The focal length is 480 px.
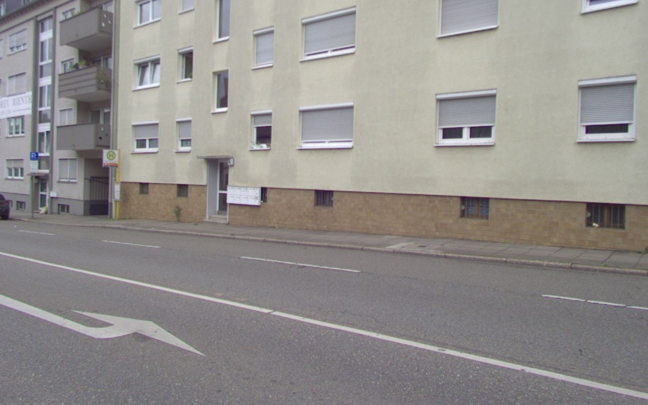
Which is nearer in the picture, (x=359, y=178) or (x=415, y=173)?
(x=415, y=173)

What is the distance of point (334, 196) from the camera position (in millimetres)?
15331

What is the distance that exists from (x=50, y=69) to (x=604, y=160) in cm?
3078

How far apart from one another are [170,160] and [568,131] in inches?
605

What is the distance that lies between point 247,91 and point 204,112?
98.8 inches

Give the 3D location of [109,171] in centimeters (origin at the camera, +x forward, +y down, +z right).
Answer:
(2632, -168, -1206)

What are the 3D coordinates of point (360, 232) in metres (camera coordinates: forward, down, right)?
(14.76, 0.87, 1.10)

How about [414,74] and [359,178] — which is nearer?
[414,74]

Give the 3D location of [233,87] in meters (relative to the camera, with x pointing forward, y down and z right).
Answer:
(18.01, -4.27, -3.46)

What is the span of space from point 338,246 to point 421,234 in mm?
2588

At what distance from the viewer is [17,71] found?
1202 inches

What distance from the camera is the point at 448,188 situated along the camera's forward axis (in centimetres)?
1302

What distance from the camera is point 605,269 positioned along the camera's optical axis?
356 inches

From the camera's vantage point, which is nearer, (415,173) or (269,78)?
(415,173)

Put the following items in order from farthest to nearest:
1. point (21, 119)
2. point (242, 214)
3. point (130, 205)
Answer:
point (21, 119) → point (130, 205) → point (242, 214)

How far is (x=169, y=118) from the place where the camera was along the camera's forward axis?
20394 millimetres

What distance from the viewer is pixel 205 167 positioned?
1907cm

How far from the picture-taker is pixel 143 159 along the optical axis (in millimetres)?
21693

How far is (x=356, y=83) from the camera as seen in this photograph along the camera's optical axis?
14662 mm

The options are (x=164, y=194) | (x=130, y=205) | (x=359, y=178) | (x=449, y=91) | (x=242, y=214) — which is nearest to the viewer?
(x=449, y=91)

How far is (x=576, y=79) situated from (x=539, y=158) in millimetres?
1912

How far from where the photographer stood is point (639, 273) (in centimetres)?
872

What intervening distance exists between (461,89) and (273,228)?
25.8 ft
